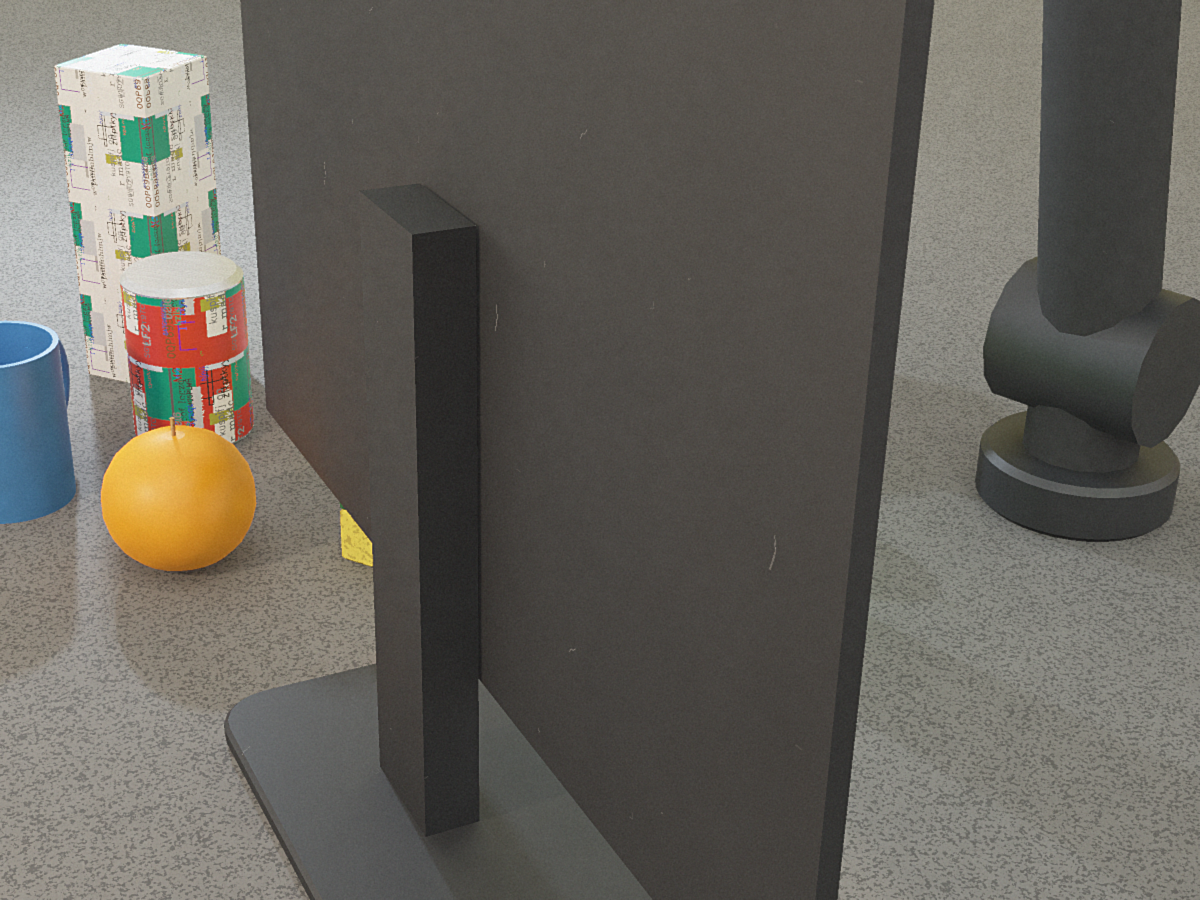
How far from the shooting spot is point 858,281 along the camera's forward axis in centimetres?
43.1

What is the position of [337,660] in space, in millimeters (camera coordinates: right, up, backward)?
(-133, -106, -890)

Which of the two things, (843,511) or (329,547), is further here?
(329,547)

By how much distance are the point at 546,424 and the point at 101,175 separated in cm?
61.1

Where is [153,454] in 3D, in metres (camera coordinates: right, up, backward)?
(-0.236, -0.002, -0.930)

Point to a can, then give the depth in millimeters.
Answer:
(188, 343), 1057 millimeters

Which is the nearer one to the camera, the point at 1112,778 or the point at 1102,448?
the point at 1112,778

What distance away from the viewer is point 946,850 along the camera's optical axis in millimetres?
767

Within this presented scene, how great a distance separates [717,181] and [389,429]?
249 millimetres

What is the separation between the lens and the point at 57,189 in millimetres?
1557

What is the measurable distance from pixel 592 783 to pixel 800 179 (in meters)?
0.279

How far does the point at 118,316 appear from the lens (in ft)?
3.831

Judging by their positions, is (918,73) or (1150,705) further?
(1150,705)

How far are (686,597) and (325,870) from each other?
0.866ft

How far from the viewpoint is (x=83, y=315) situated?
3.870ft

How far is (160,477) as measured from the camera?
3.027 ft

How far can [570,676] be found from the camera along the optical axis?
25.31 inches

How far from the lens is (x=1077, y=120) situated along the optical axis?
3.010 feet

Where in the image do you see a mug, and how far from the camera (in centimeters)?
(33,423), 99.2 centimeters
